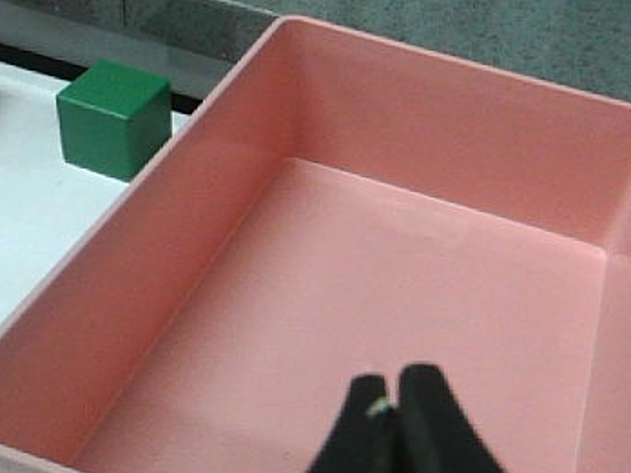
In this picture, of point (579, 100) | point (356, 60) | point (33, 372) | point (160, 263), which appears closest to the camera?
point (33, 372)

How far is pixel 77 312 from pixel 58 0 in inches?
11.26

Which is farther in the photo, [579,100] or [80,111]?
[80,111]

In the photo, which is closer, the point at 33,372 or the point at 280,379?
the point at 33,372

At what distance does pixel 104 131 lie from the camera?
21.31 inches

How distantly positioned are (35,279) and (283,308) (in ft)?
0.442

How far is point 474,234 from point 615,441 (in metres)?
0.195

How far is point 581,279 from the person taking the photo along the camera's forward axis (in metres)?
0.522

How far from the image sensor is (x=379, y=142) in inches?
21.82

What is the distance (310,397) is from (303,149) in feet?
0.632

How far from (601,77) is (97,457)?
350 mm

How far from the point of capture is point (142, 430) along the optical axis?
421 mm

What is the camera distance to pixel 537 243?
0.543 meters

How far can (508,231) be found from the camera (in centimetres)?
54.9

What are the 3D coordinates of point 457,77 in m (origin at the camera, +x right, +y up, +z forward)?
(0.082, 0.092, 0.507)

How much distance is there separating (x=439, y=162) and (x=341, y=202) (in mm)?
66

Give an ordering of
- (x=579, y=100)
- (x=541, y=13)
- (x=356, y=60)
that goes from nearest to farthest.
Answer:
1. (x=579, y=100)
2. (x=356, y=60)
3. (x=541, y=13)

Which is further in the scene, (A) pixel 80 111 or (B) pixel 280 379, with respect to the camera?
(A) pixel 80 111

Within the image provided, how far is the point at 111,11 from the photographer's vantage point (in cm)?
58.0

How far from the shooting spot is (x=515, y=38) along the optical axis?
0.552m

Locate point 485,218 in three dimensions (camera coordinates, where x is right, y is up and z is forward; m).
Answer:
(0.107, 0.011, 0.556)

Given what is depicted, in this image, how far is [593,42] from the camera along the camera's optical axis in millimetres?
559

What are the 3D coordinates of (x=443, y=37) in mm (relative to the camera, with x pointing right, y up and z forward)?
(79, 124, 545)
